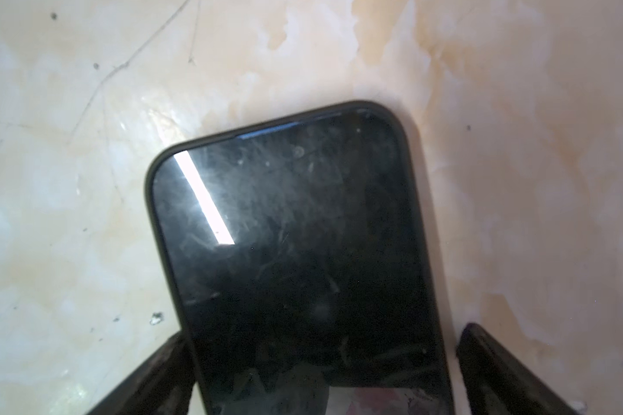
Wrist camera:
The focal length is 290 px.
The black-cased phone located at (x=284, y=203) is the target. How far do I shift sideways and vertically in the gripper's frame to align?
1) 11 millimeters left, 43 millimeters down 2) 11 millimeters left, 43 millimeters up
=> 2
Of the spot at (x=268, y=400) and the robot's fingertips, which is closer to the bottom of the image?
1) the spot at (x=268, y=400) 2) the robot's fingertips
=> 1
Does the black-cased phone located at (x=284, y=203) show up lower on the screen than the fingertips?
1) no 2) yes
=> 1
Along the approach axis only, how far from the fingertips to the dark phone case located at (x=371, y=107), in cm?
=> 2.0 centimeters.
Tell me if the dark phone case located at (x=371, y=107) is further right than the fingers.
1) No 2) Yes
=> 2
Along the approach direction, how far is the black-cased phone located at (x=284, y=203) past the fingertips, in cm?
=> 1.1 centimeters.
